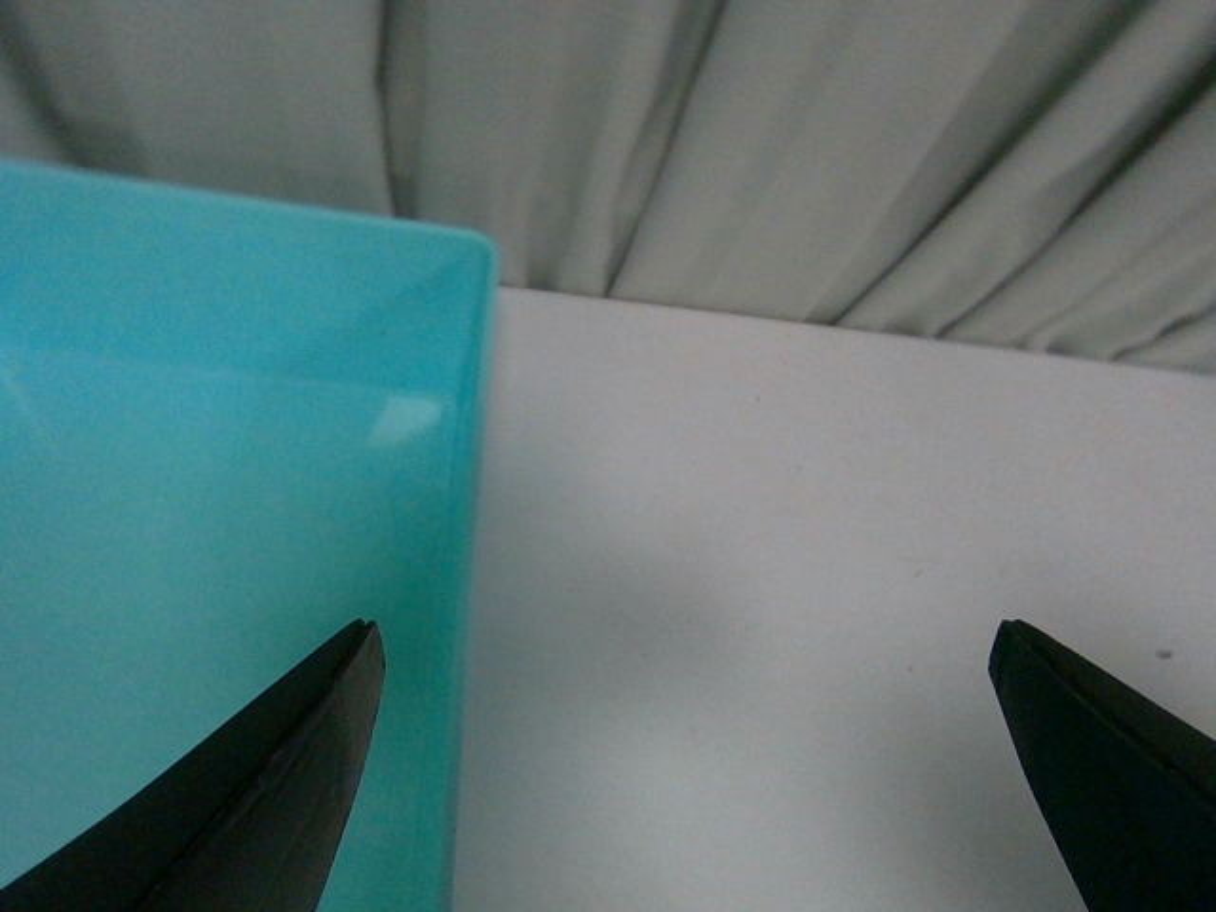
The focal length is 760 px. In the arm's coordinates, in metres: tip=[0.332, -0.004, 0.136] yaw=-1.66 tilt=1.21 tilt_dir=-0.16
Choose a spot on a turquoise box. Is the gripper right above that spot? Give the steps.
Turquoise box: pixel (230, 477)
Where the gripper would land: (492, 909)
Offset right in the picture ~ -0.137 m
Offset up in the picture ~ 0.162 m
Picture right, in the arm's axes = (cos(yaw), sin(yaw)) = (cos(-1.66), sin(-1.66)) = (-0.089, -0.996)
Picture up, in the arm's axes = (-sin(yaw), cos(yaw)) = (0.996, -0.089)
Move = offset right * picture right + offset up * picture up = -0.137 * (-0.089, -0.996) + 0.162 * (0.996, -0.089) = (0.174, 0.122) m
New position = tip + move = (0.332, -0.004) + (0.174, 0.122) = (0.506, 0.118) m
Length of the move = sqrt(0.174**2 + 0.122**2) = 0.213 m
Lined up (within 0.02 m)? 0.213 >= 0.02, so no
